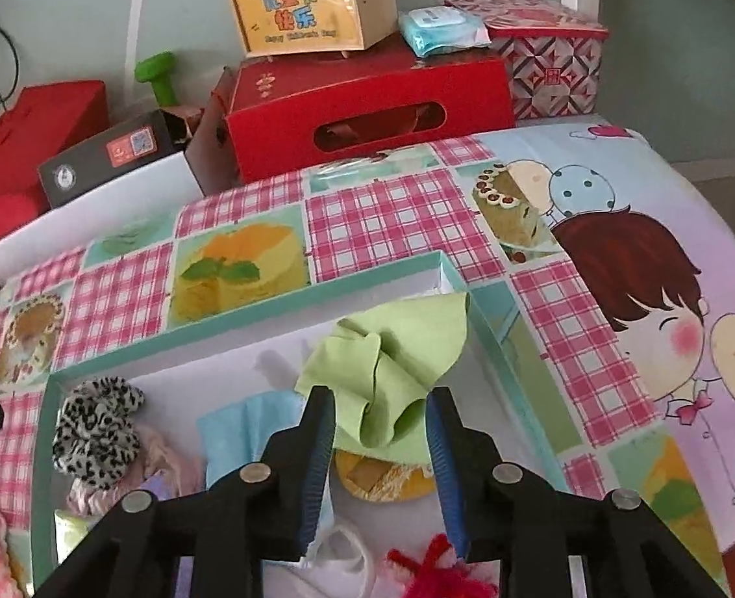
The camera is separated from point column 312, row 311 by 239 mm.
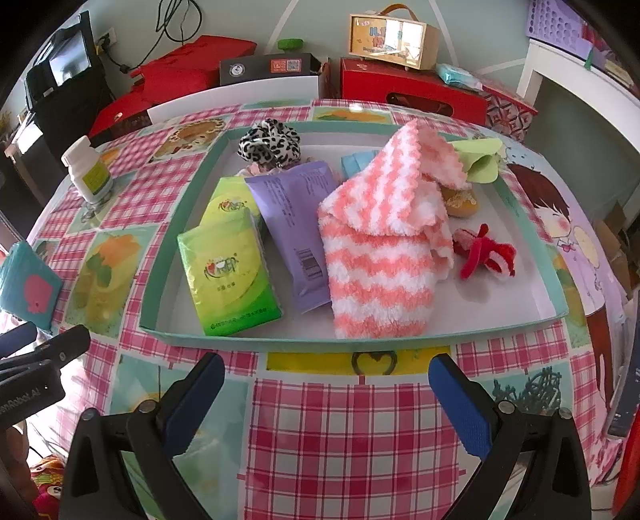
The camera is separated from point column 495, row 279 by 159 mm.
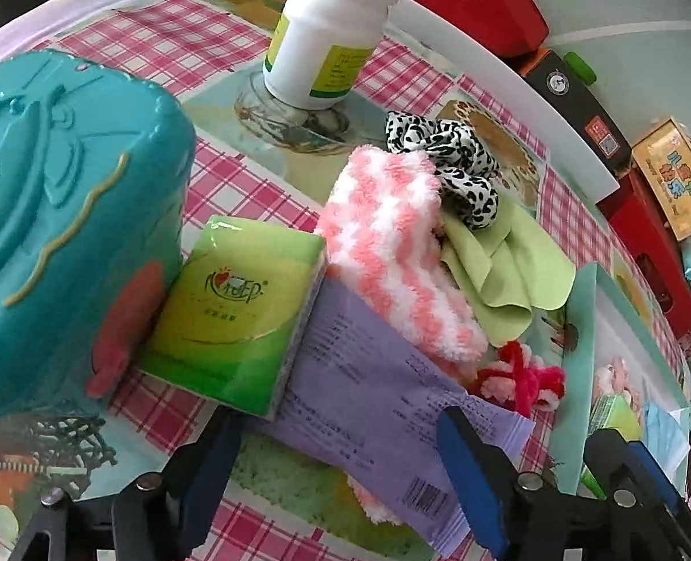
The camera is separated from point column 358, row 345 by 119 mm.
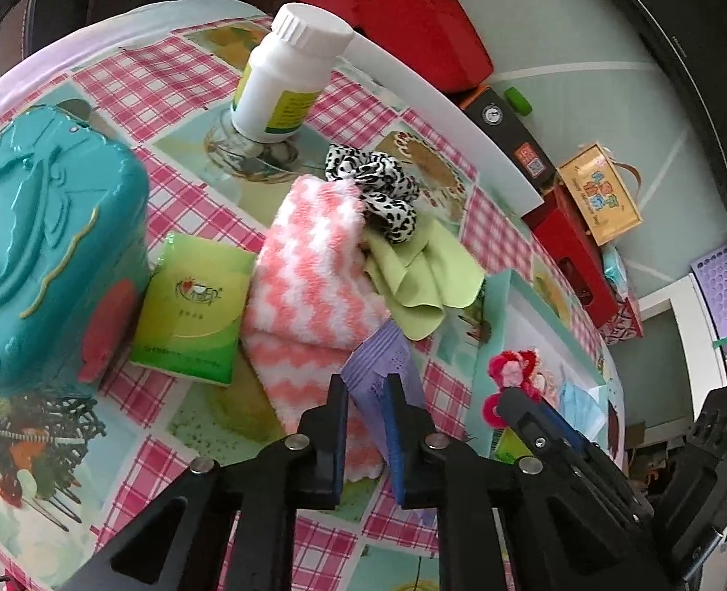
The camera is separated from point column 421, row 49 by 328 mm.
